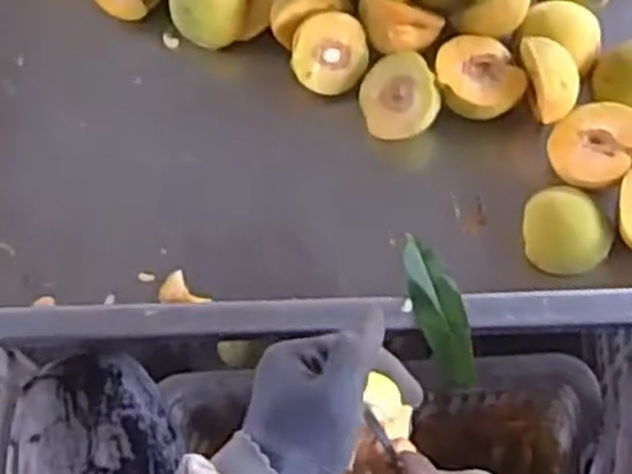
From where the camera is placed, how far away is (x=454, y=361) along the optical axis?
521 millimetres

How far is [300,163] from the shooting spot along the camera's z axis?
631mm

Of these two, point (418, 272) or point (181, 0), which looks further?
point (181, 0)

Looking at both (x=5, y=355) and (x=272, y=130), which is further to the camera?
(x=5, y=355)

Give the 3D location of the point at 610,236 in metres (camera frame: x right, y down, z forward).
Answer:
(0.194, 0.000, 0.581)

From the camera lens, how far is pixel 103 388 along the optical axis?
24.13 inches

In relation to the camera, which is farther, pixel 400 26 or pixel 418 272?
pixel 400 26

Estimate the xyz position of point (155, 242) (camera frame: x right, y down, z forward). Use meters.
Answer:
(-0.111, 0.004, 0.620)

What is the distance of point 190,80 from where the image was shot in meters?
0.67

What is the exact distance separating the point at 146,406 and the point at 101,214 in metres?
0.14

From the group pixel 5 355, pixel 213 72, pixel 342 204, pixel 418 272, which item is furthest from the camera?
pixel 5 355

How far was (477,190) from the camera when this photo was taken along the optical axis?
619 millimetres

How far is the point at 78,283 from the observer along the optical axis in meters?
0.61

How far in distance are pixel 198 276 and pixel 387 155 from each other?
0.16 metres

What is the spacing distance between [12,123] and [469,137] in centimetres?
34.2

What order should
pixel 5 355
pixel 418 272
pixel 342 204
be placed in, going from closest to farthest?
pixel 418 272 < pixel 342 204 < pixel 5 355

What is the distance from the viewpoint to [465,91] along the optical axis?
1.993 ft

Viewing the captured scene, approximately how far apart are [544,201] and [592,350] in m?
0.40

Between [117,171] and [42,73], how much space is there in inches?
4.38

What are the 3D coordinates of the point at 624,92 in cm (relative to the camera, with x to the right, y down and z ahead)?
(21.6, -10.1, 61.7)

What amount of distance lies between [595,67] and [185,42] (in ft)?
1.00

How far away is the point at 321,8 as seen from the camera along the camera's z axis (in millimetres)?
631

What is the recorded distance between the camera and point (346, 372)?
1.406 feet
